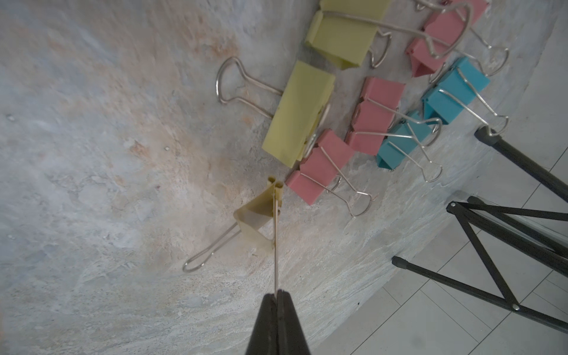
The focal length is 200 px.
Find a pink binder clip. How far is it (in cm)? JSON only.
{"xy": [381, 93], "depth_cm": 14.5}
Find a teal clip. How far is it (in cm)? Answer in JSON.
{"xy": [440, 106], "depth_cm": 18.6}
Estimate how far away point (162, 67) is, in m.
0.09
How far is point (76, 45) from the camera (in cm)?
7.3
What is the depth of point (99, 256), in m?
0.12
